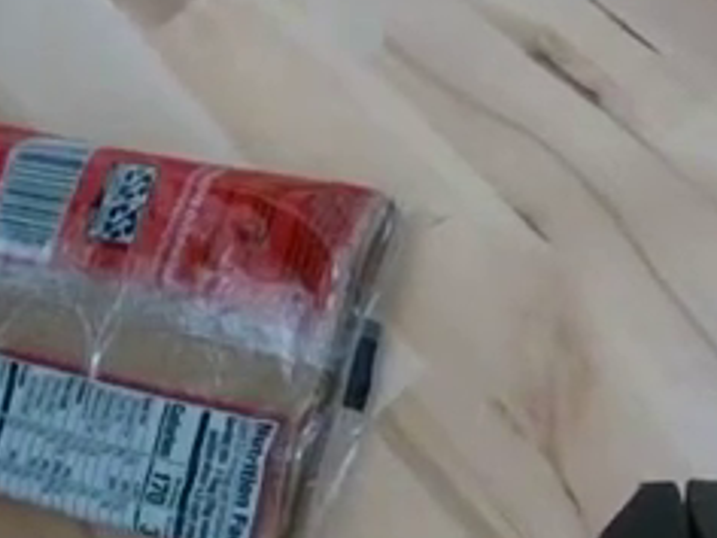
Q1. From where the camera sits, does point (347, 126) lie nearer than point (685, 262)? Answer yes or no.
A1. No.

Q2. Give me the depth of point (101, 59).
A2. 33.9cm.

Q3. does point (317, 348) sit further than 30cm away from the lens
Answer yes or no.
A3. No.

